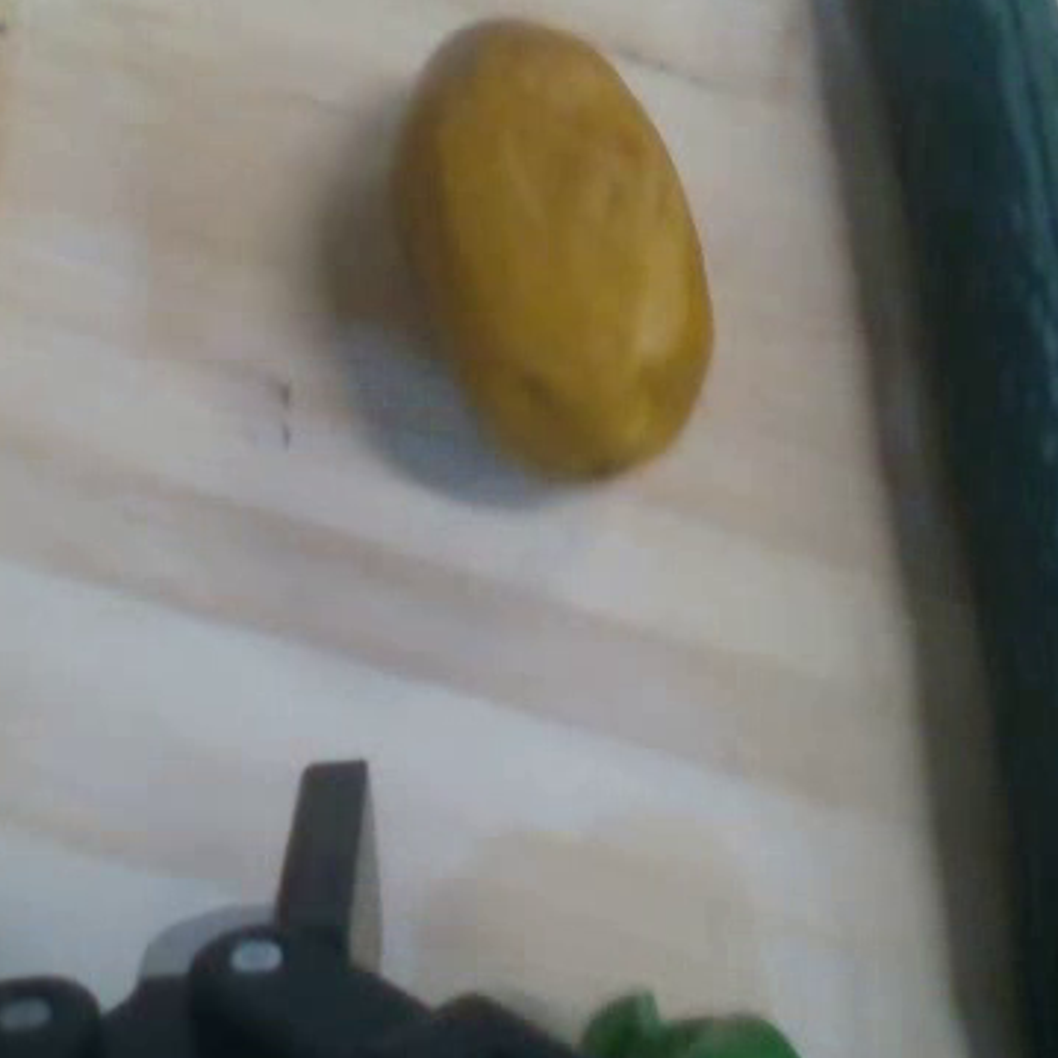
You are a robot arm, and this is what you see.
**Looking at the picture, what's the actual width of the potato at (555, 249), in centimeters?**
5.2 cm.

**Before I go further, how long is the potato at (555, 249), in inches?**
3.5 in.

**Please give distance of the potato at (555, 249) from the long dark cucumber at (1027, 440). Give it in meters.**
0.103 m.

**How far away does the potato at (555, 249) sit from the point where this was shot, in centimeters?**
32.2 cm.

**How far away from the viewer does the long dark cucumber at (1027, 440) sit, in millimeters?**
349 mm.

